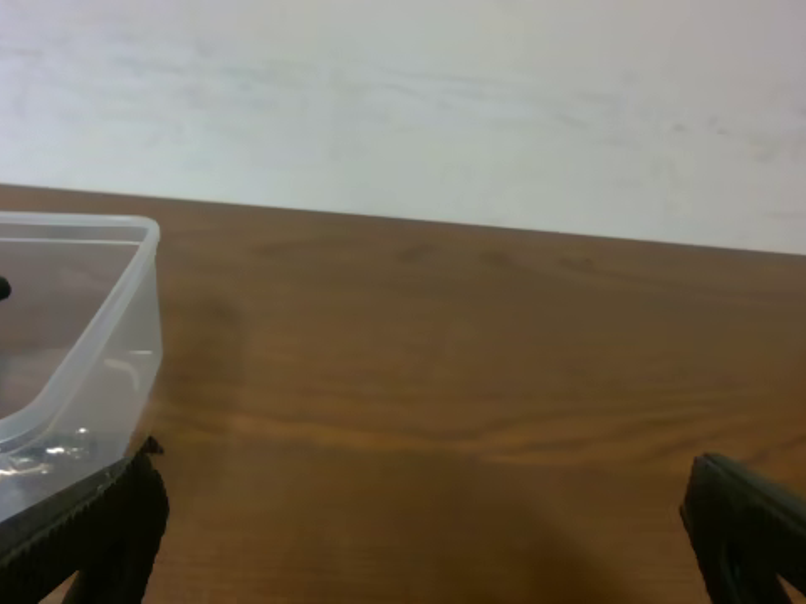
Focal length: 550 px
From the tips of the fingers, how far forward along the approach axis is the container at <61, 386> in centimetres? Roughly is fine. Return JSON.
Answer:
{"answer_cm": 11}
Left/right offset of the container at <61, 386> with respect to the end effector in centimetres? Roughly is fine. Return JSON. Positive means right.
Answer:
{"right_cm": -14}
